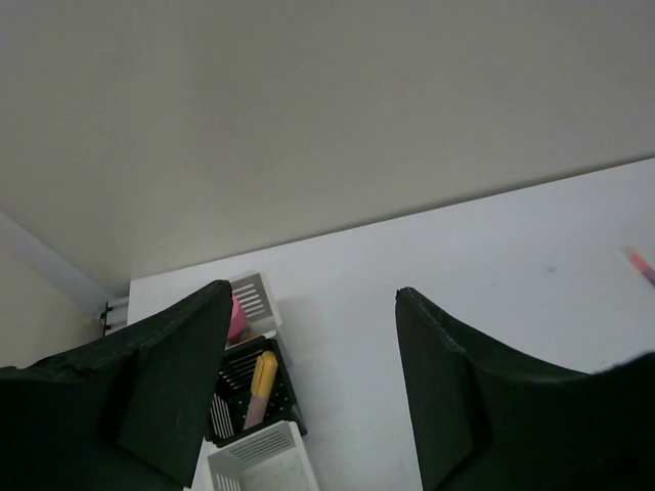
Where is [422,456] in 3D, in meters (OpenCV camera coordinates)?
(0.025, 0.056, 0.107)

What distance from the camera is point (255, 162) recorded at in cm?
46.8

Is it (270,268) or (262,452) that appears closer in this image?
(262,452)

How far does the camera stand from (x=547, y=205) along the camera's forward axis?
59.7cm

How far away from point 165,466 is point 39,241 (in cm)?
50.8

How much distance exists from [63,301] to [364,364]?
0.40m

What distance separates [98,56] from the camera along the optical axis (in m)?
0.34

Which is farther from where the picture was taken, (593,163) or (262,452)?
(593,163)

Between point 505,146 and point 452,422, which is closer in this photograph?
point 452,422

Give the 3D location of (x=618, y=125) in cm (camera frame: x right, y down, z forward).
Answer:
(40.7, -17.3, 55.6)

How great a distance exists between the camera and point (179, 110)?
1.298 ft

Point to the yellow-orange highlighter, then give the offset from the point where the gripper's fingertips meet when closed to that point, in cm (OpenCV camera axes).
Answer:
(260, 381), offset (-6.1, 11.6, 25.2)

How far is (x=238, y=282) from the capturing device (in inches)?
17.54

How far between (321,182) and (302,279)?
0.452ft

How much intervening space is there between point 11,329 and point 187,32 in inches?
13.92

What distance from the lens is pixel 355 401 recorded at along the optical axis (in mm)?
458

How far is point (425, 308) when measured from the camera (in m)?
0.12

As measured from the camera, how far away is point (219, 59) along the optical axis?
1.194 feet

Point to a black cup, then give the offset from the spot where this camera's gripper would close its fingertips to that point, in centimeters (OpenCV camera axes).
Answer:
[233,381], offset (-9.6, 12.8, 28.9)
